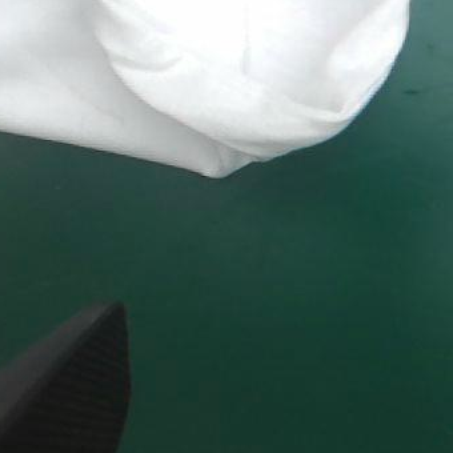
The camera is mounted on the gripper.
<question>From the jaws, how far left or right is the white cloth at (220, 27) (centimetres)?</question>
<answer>2.7 centimetres left</answer>
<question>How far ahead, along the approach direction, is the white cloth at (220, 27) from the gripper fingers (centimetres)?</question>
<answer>Approx. 10.1 centimetres</answer>
